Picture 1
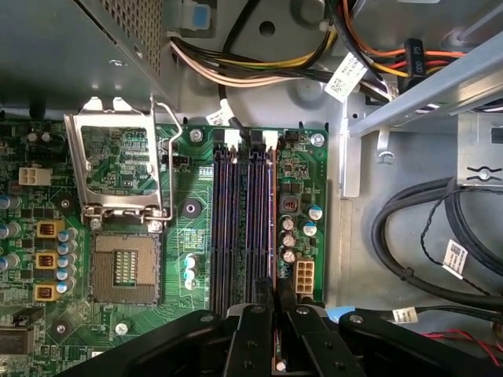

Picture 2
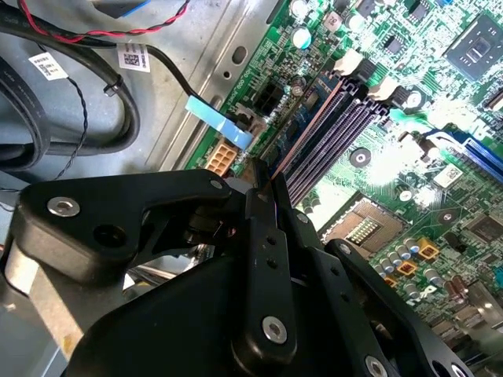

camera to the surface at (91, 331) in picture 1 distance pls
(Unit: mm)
185

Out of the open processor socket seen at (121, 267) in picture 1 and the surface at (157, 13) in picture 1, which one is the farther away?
open processor socket seen at (121, 267) in picture 1

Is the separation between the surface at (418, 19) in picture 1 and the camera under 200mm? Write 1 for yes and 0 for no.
1

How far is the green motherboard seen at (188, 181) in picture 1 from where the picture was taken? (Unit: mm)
185

